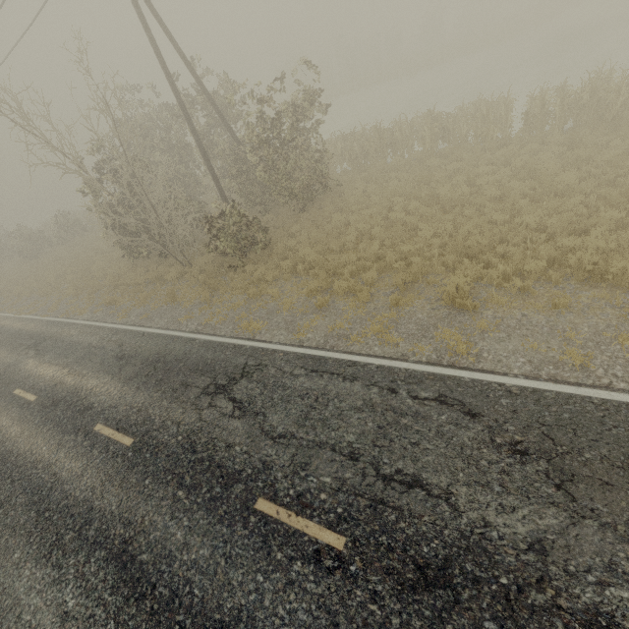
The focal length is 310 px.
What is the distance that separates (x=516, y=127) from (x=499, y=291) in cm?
1381

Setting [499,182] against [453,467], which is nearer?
[453,467]

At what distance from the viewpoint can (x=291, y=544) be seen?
16.6ft

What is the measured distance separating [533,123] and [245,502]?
1798 centimetres

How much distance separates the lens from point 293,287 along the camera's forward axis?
11062 millimetres

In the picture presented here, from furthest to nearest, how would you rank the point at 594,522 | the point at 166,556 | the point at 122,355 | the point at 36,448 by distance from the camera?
the point at 122,355 → the point at 36,448 → the point at 166,556 → the point at 594,522

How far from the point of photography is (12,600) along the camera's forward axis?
5980mm

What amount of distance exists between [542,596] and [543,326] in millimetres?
4895

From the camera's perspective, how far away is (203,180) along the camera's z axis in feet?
77.9

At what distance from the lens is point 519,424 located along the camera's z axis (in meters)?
5.36

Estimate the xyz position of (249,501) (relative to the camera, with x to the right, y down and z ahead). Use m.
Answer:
(-1.21, 3.46, 5.80)

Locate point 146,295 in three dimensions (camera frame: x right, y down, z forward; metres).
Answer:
(-7.69, -0.88, 14.43)

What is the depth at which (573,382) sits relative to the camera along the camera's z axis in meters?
5.71

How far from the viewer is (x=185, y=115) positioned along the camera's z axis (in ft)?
43.1

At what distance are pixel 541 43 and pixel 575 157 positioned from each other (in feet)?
90.4

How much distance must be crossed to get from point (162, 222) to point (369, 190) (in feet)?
31.0

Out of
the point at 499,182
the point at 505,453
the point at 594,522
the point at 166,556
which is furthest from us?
the point at 499,182

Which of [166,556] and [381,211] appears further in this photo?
[381,211]

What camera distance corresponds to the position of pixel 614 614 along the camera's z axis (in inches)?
139

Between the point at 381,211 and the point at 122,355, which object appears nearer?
the point at 122,355

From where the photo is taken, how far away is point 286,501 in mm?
5590
